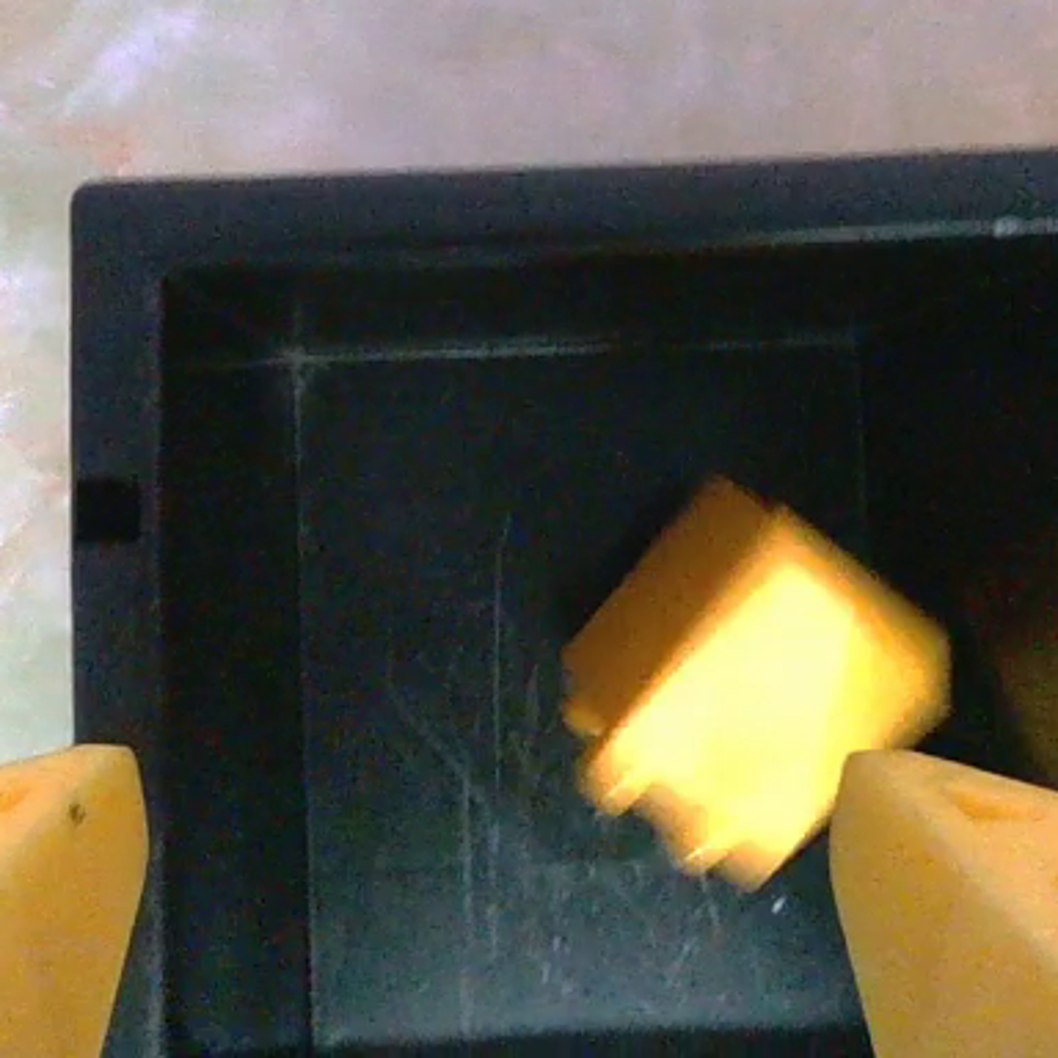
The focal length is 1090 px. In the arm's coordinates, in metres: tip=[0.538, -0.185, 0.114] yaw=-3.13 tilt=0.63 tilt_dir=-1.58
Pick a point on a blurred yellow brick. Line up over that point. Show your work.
Blurred yellow brick: at (750, 673)
Going straight down, the gripper lands at: (481, 633)
Offset right in the image ≈ 0.036 m
Offset up in the image ≈ 0.000 m
Image right, in the arm's axes = (cos(yaw), sin(yaw)) = (cos(-3.13), sin(-3.13)) = (-1.000, -0.012)
Image up, in the arm's axes = (-sin(yaw), cos(yaw)) = (0.012, -1.000)
Move = offset right * image right + offset up * image up = 0.036 * (-1.000, -0.012) + 0.000 * (0.012, -1.000) = (-0.036, 0.000) m
Target = tip + move = (0.538, -0.185) + (-0.036, 0.000) = (0.502, -0.185) m
Length of the move = sqrt((-0.036)^2 + 0.000^2) = 0.036 m
Lined up already (within 0.02 m)? 0.036 >= 0.02, so no
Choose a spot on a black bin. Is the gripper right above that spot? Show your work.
Black bin: at (117, 560)
Going straight down, the gripper lands at: (481, 633)
Offset right in the image ≈ -0.038 m
Offset up in the image ≈ 0.014 m
Image right, in the arm's axes = (cos(yaw), sin(yaw)) = (cos(-3.13), sin(-3.13)) = (-1.000, -0.012)
Image up, in the arm's axes = (-sin(yaw), cos(yaw)) = (0.012, -1.000)
Move = offset right * image right + offset up * image up = -0.038 * (-1.000, -0.012) + 0.014 * (0.012, -1.000) = (0.038, -0.014) m
Target = tip + move = (0.538, -0.185) + (0.038, -0.014) = (0.576, -0.199) m
Length of the move = sqrt(0.038^2 + (-0.014)^2) = 0.040 m
Lined up (within 0.02 m)? 0.040 >= 0.02, so no
